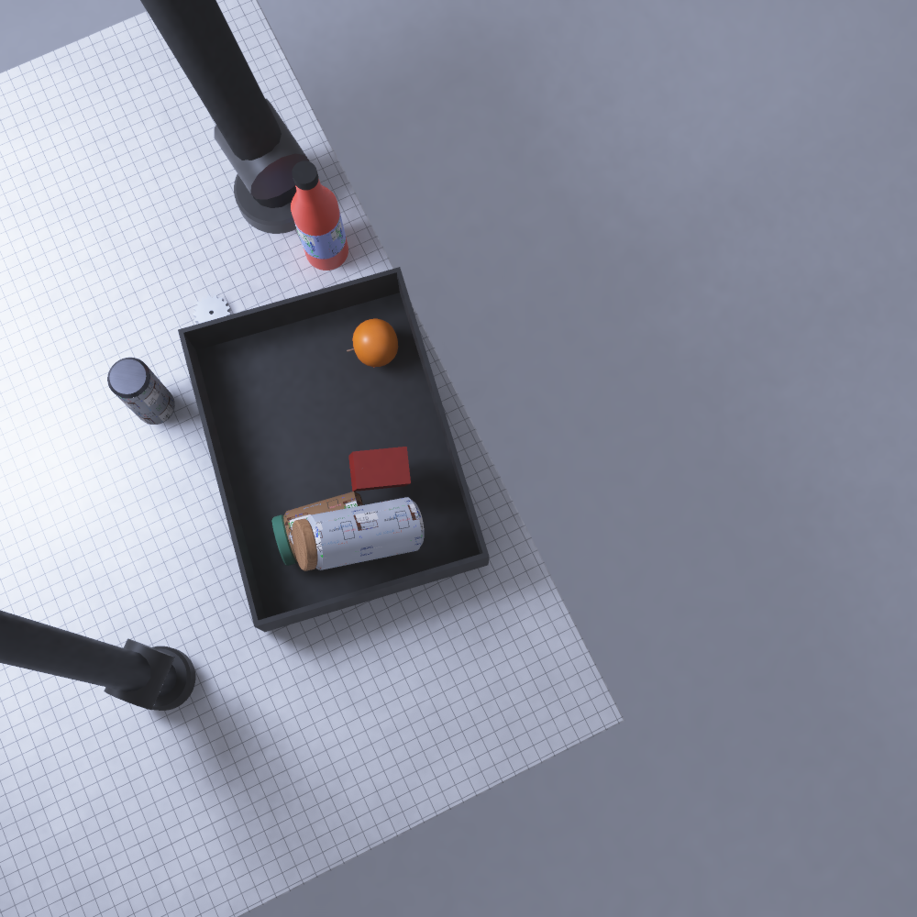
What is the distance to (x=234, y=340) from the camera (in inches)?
62.80

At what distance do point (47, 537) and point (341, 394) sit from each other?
0.43m

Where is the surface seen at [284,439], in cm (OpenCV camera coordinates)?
(-23.1, -2.5, 156.2)

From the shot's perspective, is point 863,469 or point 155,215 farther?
point 863,469

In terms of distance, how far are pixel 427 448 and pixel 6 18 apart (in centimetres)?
169.8

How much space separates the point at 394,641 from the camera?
1503 millimetres

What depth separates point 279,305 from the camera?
1.53 m

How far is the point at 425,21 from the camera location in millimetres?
2577

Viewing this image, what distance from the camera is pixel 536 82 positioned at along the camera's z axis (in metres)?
2.54

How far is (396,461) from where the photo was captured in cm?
145.4

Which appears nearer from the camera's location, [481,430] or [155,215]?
[155,215]

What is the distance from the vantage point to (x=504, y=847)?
2.18 meters

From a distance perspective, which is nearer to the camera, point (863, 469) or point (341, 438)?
point (341, 438)

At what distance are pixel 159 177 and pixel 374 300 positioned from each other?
1.178 feet

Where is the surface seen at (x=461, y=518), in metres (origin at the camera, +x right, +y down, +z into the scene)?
(0.004, 0.079, 1.536)

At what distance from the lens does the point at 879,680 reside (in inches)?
88.28

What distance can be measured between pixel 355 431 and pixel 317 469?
0.07 m

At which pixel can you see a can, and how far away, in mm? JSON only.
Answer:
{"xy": [140, 391], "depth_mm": 1445}

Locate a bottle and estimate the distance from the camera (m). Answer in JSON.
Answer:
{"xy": [317, 219], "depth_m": 1.474}
